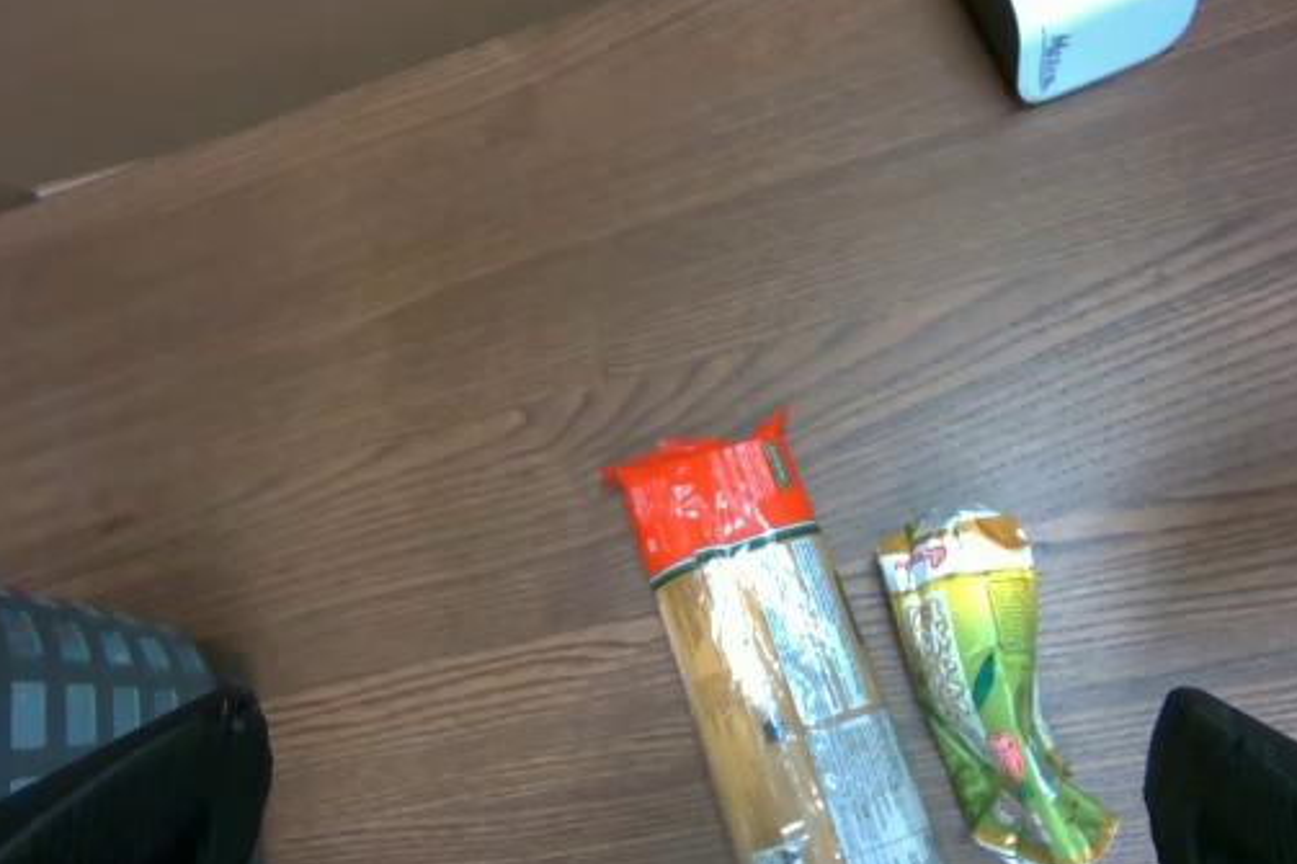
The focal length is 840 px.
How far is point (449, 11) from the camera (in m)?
0.54
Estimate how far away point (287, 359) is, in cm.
50.3
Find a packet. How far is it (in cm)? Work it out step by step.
Location: (808, 767)
Opposite edges: (693, 709), (861, 651)
Size in the image = √((861 − 693)² + (709 − 651)²) = 178 px
Actual size ≈ 7.7 cm
Depth = focal length × actual size / size in the image = 840 × 7.7 / 178 = 36.3 cm
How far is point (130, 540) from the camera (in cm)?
49.2
